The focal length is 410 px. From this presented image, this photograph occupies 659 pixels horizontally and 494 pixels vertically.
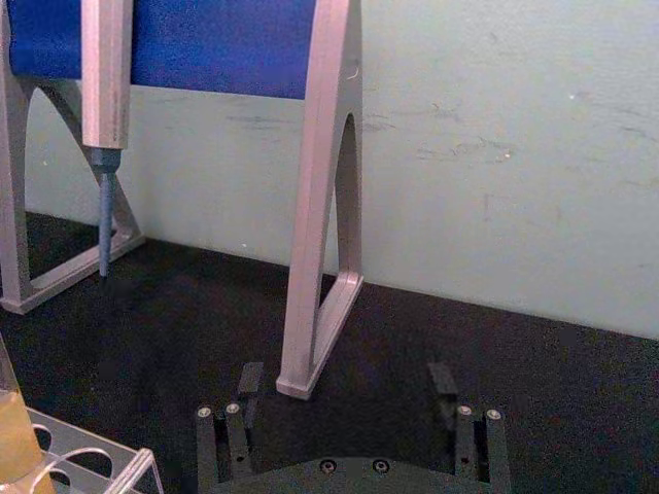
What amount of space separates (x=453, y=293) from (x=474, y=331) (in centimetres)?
5.8

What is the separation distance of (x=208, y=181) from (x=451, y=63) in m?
0.276

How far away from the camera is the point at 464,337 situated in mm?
363

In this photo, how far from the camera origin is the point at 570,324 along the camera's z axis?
1.258 feet

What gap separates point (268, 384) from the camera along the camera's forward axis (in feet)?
1.010

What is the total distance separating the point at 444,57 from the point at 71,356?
0.391 metres

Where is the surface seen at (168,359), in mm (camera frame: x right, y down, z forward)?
(-129, 91, 327)

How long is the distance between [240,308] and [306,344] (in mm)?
123

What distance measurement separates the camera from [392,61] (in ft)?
1.130

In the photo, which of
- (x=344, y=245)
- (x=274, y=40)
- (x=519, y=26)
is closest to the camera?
(x=274, y=40)

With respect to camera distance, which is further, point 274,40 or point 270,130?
point 270,130

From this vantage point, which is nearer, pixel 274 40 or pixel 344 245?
pixel 274 40

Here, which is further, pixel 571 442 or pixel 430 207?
pixel 430 207

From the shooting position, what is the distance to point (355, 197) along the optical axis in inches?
13.99

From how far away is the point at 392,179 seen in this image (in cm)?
38.9

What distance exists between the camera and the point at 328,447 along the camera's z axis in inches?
10.43

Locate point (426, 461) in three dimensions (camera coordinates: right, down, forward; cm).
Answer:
(6.4, 13.8, 25.9)

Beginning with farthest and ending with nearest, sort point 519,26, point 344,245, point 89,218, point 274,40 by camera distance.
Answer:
point 89,218
point 344,245
point 519,26
point 274,40

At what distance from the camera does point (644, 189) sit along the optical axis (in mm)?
331

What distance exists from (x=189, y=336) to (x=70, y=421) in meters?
0.105

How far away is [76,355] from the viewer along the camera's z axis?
0.328 metres

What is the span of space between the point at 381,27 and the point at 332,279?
24.6 cm

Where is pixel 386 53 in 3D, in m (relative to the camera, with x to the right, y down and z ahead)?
(0.051, -0.166, 0.343)
